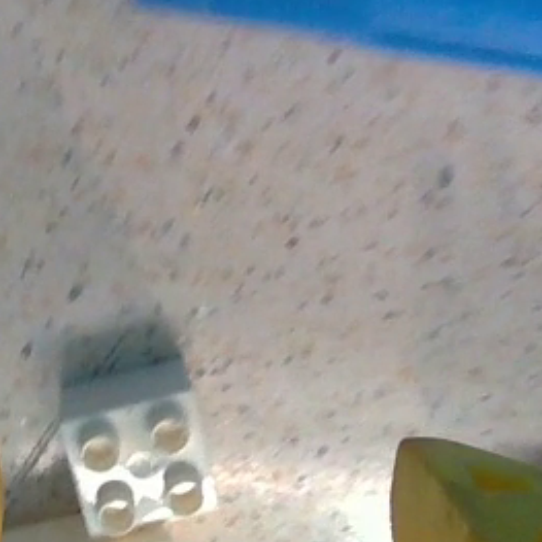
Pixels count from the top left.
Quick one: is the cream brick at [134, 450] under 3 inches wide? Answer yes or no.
yes

